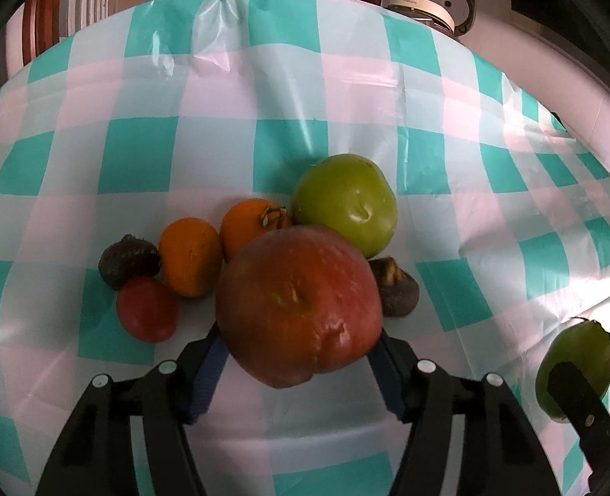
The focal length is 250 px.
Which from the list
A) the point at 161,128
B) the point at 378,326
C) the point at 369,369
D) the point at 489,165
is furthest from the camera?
the point at 489,165

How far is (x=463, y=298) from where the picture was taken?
0.15m

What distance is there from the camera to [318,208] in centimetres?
11.9

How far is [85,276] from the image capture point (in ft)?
0.34

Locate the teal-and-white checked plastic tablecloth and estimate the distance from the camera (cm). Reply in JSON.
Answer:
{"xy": [138, 151], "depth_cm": 13.4}

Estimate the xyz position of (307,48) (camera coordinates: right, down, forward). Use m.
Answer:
(0.003, -0.142, 0.136)

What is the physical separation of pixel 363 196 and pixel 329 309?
0.07 metres

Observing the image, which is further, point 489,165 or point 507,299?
point 489,165

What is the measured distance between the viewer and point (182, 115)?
0.14 metres

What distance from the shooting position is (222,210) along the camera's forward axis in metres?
0.16

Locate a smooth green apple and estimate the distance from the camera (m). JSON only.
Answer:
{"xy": [345, 204], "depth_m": 0.116}

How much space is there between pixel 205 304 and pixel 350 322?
90 mm

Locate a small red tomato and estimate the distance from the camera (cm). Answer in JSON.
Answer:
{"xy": [147, 310], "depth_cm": 9.8}

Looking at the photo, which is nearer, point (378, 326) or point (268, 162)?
point (378, 326)

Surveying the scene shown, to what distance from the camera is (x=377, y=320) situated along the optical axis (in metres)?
0.08

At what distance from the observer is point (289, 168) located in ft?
0.55

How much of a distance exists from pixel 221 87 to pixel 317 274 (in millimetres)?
156

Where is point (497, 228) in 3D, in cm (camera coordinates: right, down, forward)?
(17.4, -1.9, 17.7)

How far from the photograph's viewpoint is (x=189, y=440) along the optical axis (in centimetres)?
8.1

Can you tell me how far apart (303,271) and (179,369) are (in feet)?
0.18
